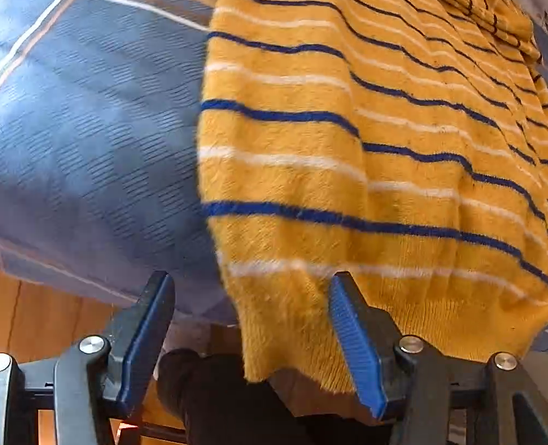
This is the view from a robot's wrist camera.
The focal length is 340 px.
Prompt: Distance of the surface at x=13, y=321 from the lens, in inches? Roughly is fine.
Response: 24 in.

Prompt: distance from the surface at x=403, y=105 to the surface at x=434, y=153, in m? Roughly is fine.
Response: 0.04 m.

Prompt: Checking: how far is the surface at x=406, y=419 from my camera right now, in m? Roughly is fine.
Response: 0.05 m.

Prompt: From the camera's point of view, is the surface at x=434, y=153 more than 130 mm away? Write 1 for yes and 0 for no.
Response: 1

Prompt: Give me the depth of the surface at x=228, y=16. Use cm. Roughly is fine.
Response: 17 cm.

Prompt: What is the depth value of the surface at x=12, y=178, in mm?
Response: 118 mm.

